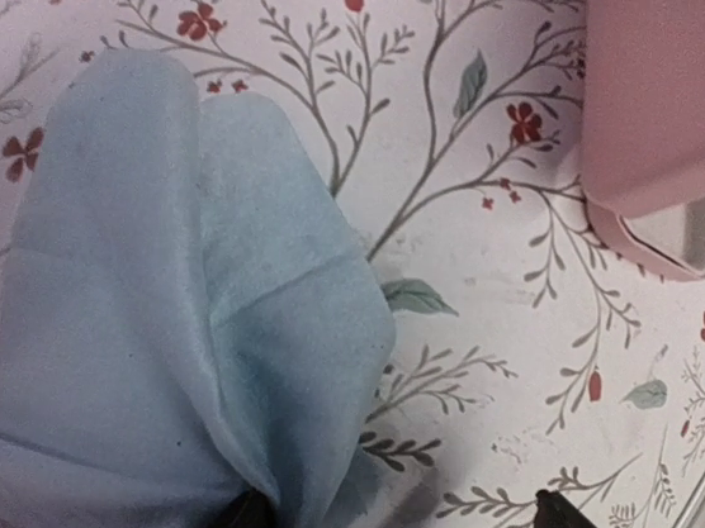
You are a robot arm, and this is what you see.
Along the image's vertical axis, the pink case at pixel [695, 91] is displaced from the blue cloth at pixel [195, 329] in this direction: up.
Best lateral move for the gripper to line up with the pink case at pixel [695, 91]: right.
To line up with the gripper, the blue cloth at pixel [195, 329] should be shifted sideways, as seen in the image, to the right.
